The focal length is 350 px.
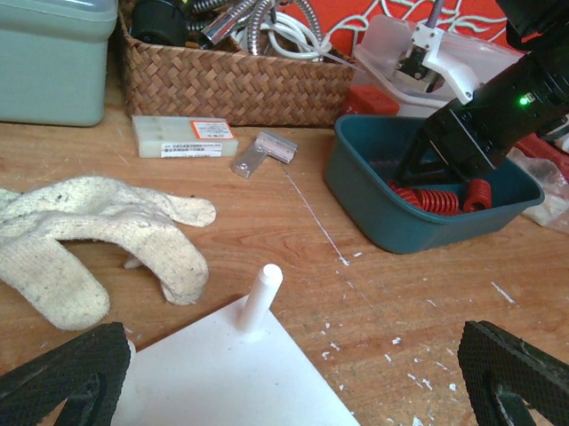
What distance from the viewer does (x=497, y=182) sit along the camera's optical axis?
17.37 inches

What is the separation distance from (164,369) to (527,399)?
17.4 centimetres

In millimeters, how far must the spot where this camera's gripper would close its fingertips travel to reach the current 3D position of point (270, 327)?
136

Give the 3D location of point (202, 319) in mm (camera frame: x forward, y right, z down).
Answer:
(215, -55, 64)

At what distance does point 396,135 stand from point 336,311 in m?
0.253

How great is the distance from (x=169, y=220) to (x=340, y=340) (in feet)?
0.486

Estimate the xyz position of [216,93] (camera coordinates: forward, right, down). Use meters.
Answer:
(0.363, -0.078, -0.130)

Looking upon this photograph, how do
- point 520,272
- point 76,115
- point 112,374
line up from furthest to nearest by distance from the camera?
point 520,272, point 76,115, point 112,374

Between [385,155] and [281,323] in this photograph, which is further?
[385,155]

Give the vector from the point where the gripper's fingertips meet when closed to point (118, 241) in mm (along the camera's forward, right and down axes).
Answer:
(105, -100, -19)

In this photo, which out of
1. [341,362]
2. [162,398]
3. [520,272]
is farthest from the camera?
[520,272]

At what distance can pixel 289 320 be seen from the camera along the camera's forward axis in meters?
0.251

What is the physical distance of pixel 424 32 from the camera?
0.962 ft

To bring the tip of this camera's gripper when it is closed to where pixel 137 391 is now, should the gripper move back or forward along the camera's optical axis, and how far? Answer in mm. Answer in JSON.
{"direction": "forward", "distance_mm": 83}

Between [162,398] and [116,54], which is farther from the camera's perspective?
[116,54]

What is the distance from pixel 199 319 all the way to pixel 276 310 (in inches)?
2.17

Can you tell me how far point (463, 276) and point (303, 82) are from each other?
27.3cm

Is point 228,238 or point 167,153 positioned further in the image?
point 167,153

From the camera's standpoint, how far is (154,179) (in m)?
0.311

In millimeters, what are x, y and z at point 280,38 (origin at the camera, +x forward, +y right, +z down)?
(436, -13, -226)

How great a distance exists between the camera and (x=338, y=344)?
24.9 centimetres

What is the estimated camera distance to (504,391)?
0.265 feet

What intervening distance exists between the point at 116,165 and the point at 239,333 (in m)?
0.196

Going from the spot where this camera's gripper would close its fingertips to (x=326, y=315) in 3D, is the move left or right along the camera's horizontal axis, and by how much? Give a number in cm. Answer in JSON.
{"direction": "right", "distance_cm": 2.7}

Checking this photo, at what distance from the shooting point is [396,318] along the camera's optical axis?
0.925 feet

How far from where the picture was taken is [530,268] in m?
0.391

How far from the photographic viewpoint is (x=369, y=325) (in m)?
0.269
